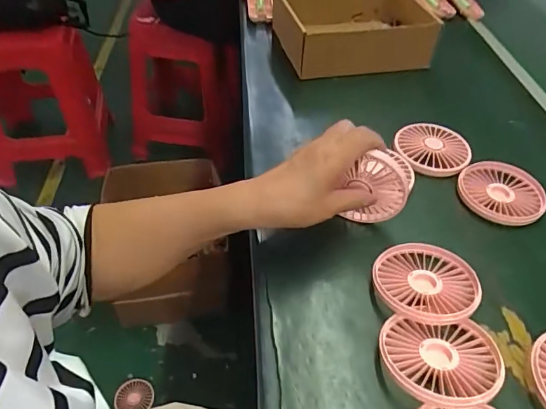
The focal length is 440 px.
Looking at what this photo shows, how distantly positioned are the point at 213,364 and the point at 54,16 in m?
0.95

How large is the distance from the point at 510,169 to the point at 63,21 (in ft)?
3.55

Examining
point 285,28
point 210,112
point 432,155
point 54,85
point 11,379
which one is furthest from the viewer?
point 210,112

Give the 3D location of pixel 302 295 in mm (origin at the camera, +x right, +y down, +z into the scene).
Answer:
(26, 81, 391)

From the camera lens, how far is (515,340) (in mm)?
363

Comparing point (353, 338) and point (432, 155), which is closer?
point (353, 338)

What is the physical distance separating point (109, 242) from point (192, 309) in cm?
71.2

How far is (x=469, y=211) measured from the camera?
467 mm

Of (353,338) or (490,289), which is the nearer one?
(353,338)

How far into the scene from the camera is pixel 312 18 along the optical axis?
2.351 ft

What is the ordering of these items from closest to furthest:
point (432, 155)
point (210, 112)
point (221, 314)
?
point (432, 155) → point (221, 314) → point (210, 112)

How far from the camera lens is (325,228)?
447 millimetres

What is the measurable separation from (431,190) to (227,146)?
2.595 ft

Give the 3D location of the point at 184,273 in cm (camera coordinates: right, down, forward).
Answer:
(-19.6, 15.3, 96.6)

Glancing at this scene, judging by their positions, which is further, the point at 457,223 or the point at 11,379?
the point at 457,223

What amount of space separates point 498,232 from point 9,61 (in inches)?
49.40

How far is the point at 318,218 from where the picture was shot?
36.6 cm

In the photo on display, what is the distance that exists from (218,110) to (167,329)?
2.184 ft

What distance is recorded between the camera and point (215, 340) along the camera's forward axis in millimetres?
1073

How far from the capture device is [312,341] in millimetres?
352

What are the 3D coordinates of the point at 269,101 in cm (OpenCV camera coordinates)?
(-0.4, -13.7, 58.1)

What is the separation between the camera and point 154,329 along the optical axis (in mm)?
1081

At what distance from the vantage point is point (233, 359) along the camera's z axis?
1.06 metres
